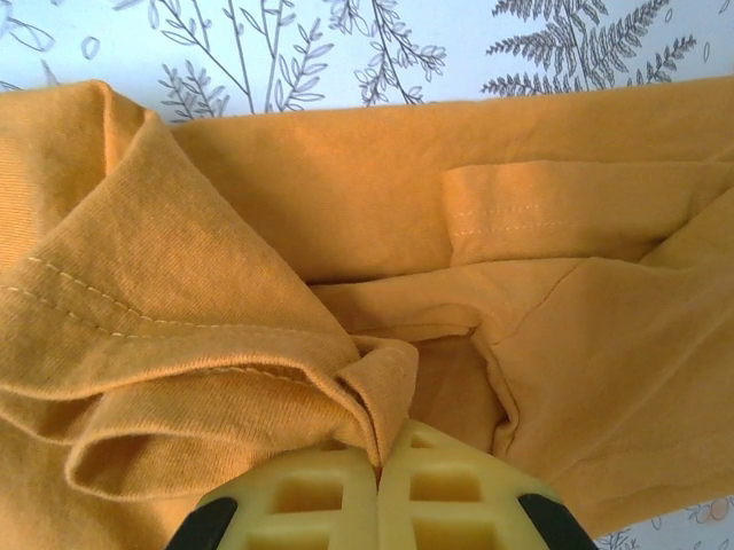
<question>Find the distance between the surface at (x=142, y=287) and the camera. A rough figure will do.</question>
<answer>I'd estimate 9 centimeters.</answer>
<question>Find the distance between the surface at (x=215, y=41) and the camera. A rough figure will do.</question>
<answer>I'd estimate 13 centimeters.</answer>
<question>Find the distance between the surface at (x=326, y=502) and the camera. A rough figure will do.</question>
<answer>I'd estimate 7 centimeters.</answer>
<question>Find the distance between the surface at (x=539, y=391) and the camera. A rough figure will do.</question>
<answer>I'd estimate 15 centimeters.</answer>
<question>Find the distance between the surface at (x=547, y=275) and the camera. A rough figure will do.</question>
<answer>I'd estimate 14 centimeters.</answer>
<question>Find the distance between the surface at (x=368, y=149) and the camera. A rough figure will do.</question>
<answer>I'd estimate 14 centimeters.</answer>
